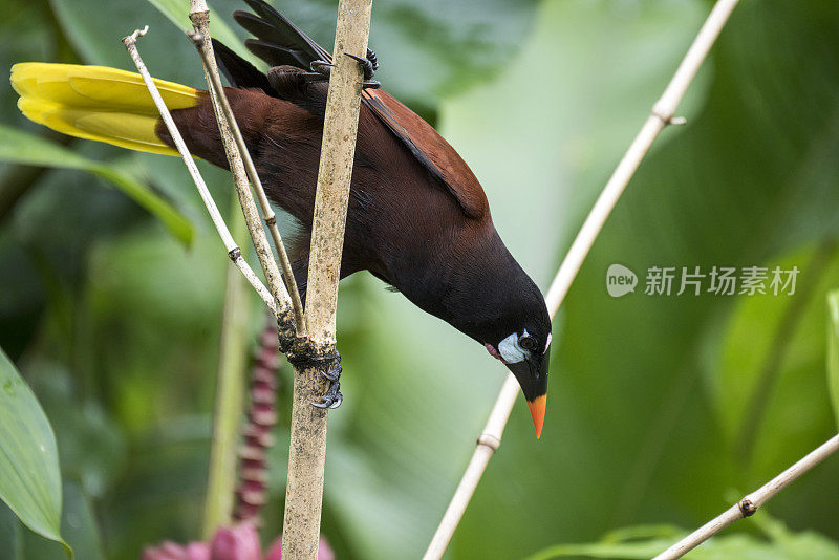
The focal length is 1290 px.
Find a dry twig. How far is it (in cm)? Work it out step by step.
Pixel: (196, 174)
Edge pixels: (127, 38), (276, 315)
Apparent span = sqrt((276 - 127)^2 + (315 - 38)^2) = 315 px
True span: about 19.0 cm
Depth = focal length * true span / apparent span = 1290 * 19.0 / 315 = 77.8 cm
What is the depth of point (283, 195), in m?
1.00
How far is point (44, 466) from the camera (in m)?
0.84
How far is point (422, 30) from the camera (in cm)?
111.3
